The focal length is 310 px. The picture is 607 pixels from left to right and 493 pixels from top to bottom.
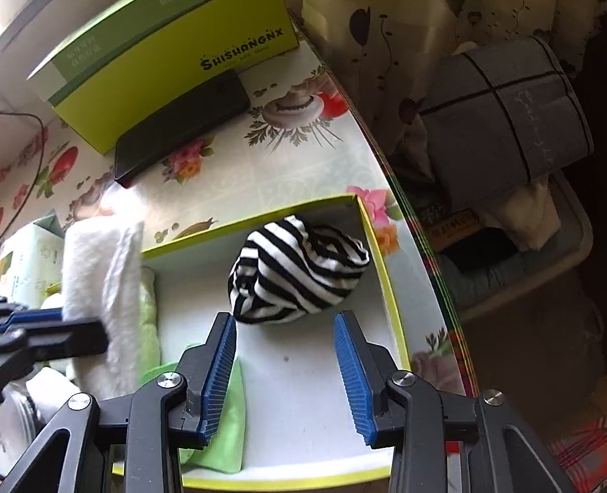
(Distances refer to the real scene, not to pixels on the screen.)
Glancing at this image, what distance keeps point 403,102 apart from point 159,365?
1.189 feet

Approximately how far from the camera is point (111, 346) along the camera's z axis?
121mm

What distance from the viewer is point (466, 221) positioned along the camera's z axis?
1.524 feet

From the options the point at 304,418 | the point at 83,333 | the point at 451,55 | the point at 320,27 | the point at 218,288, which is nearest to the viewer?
the point at 83,333

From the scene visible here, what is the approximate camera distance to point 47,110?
0.371m

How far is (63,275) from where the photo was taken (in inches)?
4.80

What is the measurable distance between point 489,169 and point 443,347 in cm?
35.3

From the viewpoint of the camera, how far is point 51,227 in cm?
24.3

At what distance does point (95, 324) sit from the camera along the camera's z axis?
0.119m

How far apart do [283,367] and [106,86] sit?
315 millimetres

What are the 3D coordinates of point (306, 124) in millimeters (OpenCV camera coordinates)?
(4, -103, 246)

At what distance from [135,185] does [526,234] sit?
0.547m

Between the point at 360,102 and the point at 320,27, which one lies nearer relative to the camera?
the point at 320,27

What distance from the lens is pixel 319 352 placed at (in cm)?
17.4

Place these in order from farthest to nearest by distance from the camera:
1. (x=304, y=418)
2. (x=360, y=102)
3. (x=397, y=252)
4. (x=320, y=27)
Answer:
(x=360, y=102), (x=320, y=27), (x=397, y=252), (x=304, y=418)

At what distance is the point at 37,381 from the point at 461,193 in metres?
0.549

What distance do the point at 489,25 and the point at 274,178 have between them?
0.602 metres

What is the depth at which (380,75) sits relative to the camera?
333mm

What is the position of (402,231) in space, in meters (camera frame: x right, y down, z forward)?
(0.062, -0.009, 0.186)

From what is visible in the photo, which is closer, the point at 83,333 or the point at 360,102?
the point at 83,333

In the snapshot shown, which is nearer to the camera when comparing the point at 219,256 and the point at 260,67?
the point at 219,256

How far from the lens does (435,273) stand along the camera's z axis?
0.178 m

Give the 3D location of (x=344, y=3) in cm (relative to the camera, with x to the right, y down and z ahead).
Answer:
(4.6, -24.3, 23.7)
